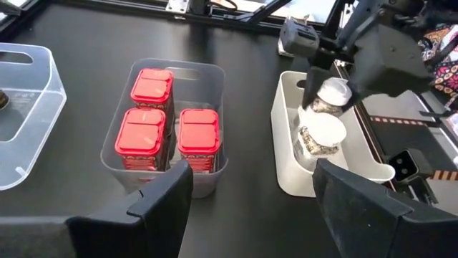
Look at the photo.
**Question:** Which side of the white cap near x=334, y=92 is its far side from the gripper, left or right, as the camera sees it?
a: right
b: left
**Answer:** a

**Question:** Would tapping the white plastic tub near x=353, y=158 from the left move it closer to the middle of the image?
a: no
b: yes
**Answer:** a

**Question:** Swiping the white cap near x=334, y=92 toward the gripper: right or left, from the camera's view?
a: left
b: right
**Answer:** a

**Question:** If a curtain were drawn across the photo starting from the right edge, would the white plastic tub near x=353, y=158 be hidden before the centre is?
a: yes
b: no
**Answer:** a

